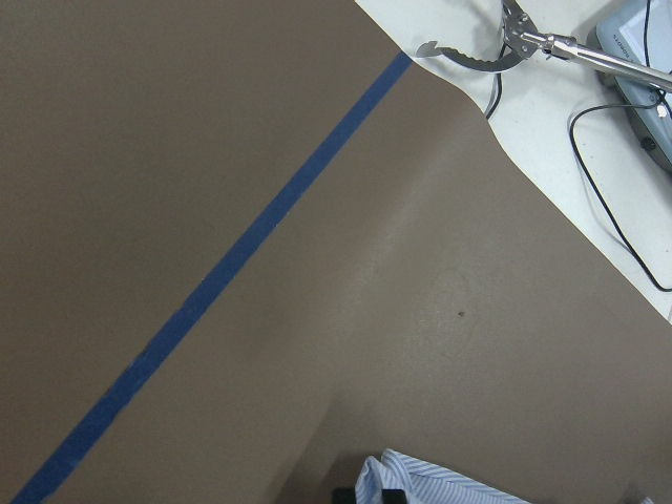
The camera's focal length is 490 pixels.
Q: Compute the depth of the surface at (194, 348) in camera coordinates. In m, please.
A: 0.218m.
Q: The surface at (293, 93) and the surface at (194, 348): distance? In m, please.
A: The distance is about 0.147m.
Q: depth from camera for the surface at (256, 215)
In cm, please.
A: It's 24.6cm away.
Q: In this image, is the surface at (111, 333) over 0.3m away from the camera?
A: no
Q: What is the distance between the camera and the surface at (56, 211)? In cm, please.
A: 20.8cm.
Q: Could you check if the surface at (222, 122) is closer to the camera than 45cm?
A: yes
